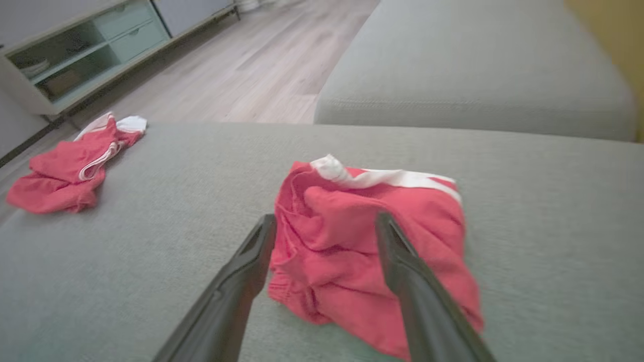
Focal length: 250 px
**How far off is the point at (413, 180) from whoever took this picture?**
0.215 metres

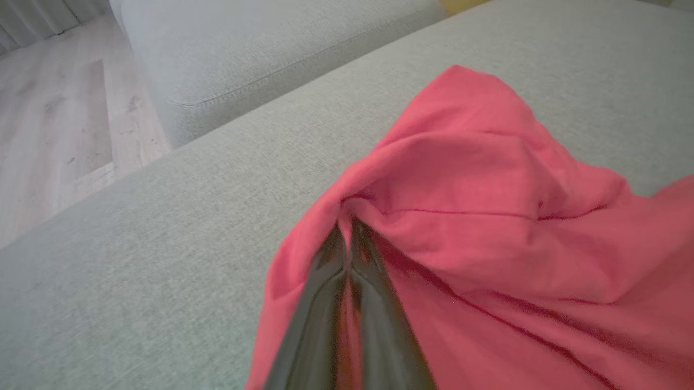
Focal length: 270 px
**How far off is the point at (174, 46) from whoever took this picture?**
0.451 metres

